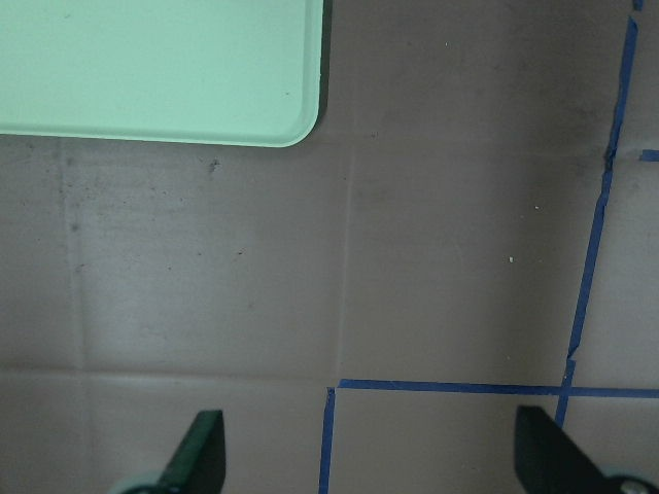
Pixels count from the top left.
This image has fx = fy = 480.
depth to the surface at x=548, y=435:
12.5 cm
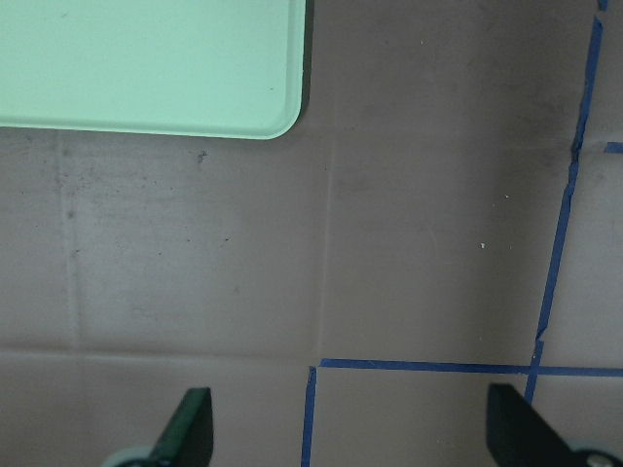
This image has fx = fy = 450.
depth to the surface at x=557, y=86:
41.4 cm
